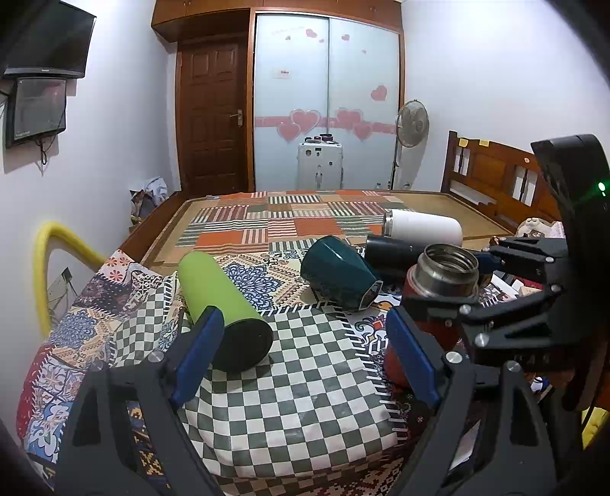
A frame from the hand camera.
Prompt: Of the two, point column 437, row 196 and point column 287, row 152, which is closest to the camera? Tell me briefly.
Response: Point column 437, row 196, by the look of it.

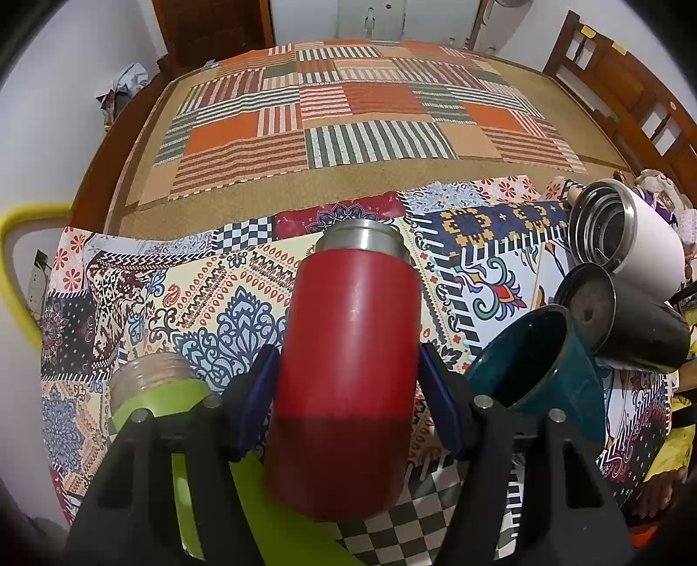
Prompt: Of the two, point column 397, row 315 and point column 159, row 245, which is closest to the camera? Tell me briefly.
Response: Point column 397, row 315, by the look of it.

